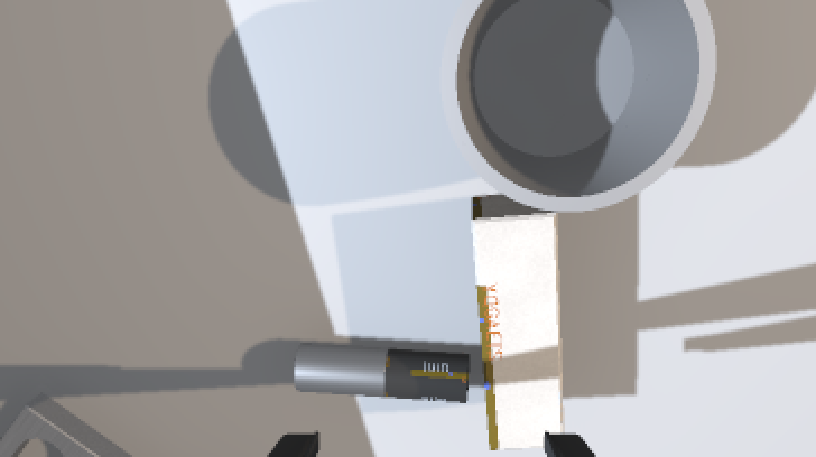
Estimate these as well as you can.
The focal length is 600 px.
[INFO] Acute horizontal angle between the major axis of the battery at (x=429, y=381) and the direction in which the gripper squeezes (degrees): 2 deg
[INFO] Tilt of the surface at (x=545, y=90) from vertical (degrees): 90 deg
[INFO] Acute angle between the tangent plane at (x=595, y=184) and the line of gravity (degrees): 3 deg
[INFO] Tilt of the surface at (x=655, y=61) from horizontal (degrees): 83 deg
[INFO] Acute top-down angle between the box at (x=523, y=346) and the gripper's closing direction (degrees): 84 deg
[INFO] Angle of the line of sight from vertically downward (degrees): 16 deg
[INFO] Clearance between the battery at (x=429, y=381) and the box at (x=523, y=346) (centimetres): 0.4 cm
